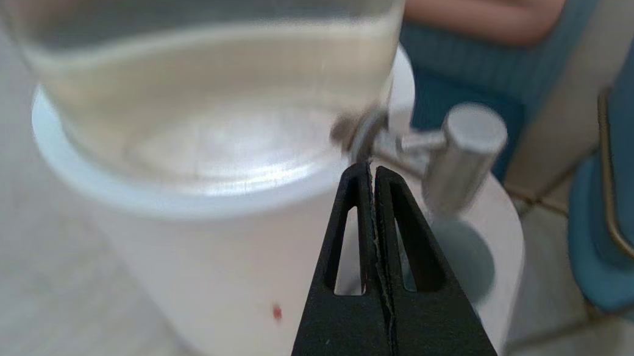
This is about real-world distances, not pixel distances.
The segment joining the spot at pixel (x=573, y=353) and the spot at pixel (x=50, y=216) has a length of 129.3 centimetres.
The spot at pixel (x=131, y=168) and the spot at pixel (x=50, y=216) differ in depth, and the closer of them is the spot at pixel (x=131, y=168).
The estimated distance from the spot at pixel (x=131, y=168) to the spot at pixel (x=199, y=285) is 8.3 centimetres.
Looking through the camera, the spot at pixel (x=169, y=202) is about 18.8 centimetres away.
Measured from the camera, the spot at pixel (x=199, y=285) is 23.9 centimetres away.
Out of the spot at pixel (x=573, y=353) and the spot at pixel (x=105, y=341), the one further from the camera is the spot at pixel (x=573, y=353).
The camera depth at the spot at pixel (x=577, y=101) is 109.7 centimetres.
